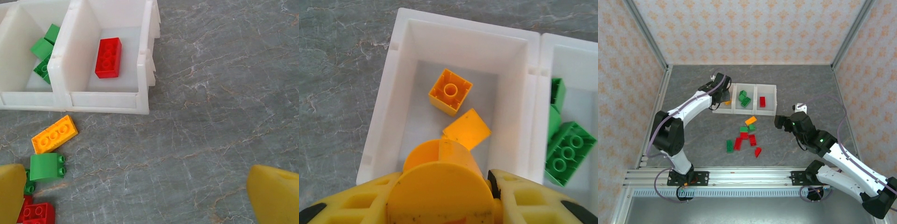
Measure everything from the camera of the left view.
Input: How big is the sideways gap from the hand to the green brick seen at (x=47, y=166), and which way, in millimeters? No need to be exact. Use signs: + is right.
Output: -116
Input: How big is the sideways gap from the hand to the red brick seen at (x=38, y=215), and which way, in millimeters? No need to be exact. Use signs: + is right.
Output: -117
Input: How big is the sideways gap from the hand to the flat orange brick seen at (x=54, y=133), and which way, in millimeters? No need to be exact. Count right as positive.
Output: -118
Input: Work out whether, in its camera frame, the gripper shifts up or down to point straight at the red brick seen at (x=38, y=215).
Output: down
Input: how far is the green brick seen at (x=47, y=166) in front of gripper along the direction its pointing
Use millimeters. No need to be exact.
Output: 144
